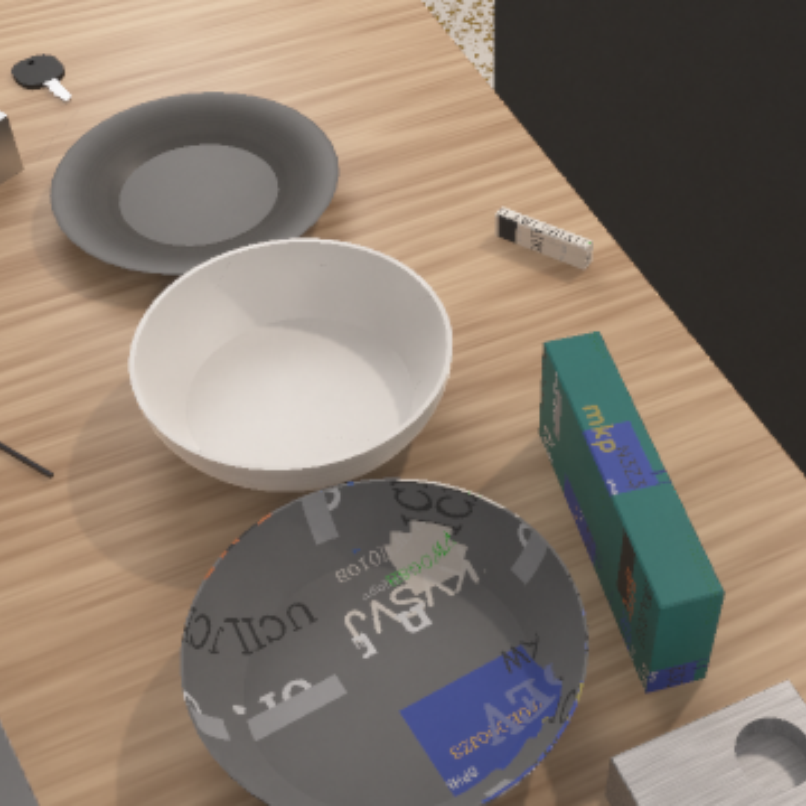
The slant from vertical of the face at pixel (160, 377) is 31°.
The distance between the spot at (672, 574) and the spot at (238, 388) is 22.4 centimetres.
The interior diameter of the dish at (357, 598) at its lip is 14.1 centimetres.
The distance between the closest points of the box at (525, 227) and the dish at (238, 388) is 7.7 centimetres.
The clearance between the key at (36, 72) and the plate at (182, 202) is 4.5 centimetres.
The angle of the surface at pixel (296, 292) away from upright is 35°.
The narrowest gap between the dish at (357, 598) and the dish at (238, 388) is 0.8 centimetres.
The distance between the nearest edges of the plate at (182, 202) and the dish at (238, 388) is 2.2 centimetres.
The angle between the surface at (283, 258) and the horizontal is 78°.
